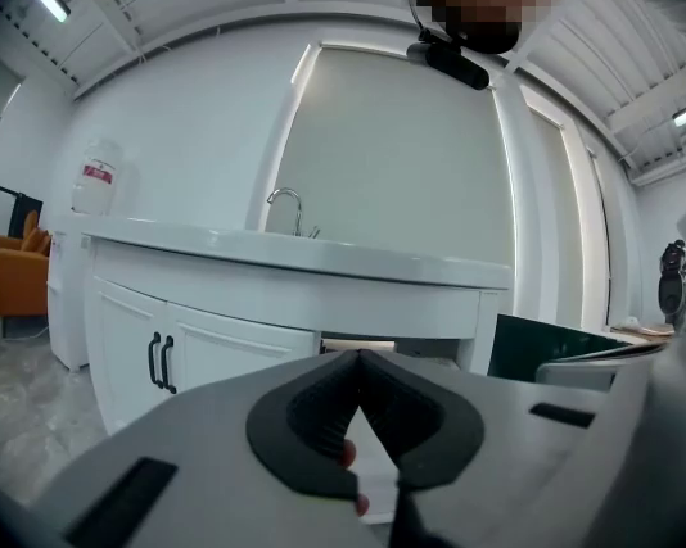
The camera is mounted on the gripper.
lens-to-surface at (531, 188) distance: 84.3cm
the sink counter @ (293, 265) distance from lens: 28.1cm
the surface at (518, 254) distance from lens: 96.1cm
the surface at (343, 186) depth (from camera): 94.5cm
